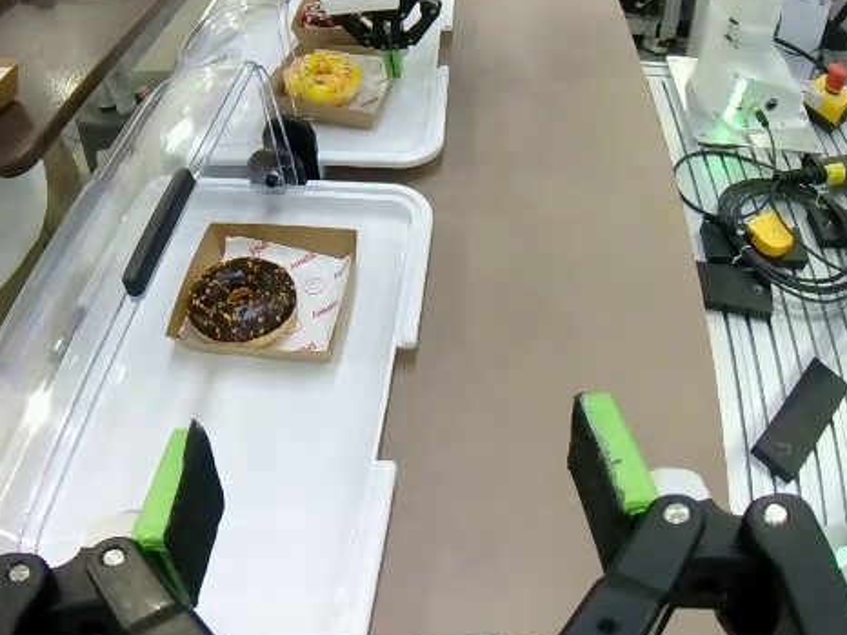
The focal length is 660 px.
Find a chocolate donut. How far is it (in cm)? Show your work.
Pixel: (244, 301)
Edges: (189, 293), (296, 307)
Span in pixels = √((296 − 189)² + (307 − 293)²) = 108 px
Real span ≈ 9.2 cm
Distance from the camera = focal length × real span ÷ span in pixels = 660 × 9.2 ÷ 108 = 56.2 cm
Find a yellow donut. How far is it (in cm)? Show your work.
Pixel: (324, 77)
Edges: (286, 78), (360, 78)
Span in pixels = 360 − 286 = 74 px
Real span ≈ 8.8 cm
Distance from the camera = focal length × real span ÷ span in pixels = 660 × 8.8 ÷ 74 = 78.5 cm
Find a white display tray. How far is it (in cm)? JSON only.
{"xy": [295, 428], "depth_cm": 48.0}
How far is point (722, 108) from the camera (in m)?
0.864
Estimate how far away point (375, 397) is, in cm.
49.0
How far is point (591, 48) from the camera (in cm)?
81.3
